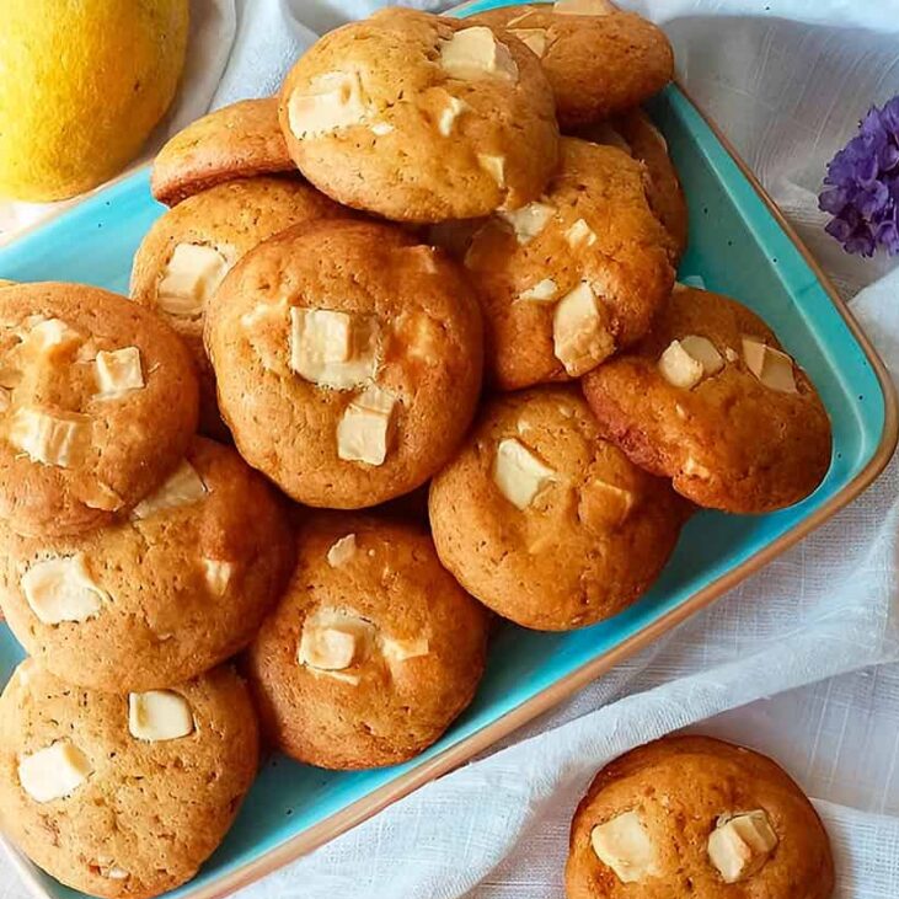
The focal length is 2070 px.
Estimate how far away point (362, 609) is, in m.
0.44
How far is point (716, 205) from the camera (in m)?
0.47
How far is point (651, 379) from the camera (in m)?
0.42
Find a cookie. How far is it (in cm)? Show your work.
Location: (347, 362)
Edge pixels: (312, 223), (379, 503)
Apparent size = √((379 − 312)² + (503 − 223)²) = 288 px
True size ≈ 5.7 cm
Distance from the camera = focal length × true size ÷ apparent size = 2070 × 5.7 ÷ 288 = 41.0 cm
